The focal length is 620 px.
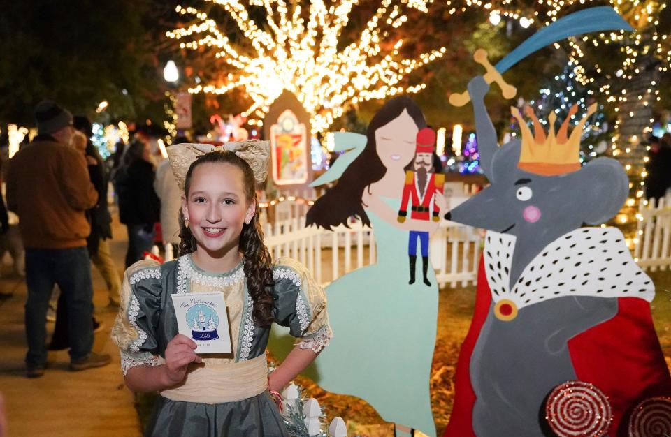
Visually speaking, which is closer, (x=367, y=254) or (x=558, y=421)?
(x=558, y=421)

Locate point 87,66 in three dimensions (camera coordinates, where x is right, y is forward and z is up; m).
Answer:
(-7.32, 18.34, 4.49)

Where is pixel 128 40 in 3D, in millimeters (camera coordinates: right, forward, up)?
(-6265, 18844, 5417)

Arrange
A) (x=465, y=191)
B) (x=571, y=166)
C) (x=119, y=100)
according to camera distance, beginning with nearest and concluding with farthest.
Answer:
1. (x=571, y=166)
2. (x=465, y=191)
3. (x=119, y=100)

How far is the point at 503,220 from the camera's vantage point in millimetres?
3529

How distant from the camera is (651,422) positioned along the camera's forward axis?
3.35 meters

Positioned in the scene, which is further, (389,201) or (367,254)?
(367,254)

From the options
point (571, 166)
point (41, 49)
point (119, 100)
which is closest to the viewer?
point (571, 166)

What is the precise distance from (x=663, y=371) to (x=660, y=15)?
2978 millimetres

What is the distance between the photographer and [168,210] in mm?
6449

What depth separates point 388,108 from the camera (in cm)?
371

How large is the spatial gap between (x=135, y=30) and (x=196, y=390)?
62.1 ft

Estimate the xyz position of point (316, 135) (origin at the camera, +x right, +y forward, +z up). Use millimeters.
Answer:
(-571, 18453, 2481)

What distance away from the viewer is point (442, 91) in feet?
57.8

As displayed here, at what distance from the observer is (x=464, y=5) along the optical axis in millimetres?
12914

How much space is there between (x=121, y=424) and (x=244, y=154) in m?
2.88

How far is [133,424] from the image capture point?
4340 mm

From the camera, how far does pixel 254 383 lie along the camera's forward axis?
2.24 meters

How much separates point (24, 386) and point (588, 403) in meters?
4.18

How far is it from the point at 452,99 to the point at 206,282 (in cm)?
189

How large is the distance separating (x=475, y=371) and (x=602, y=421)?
724 millimetres

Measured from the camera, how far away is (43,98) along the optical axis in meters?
17.3

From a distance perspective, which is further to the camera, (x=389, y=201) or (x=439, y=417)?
(x=439, y=417)
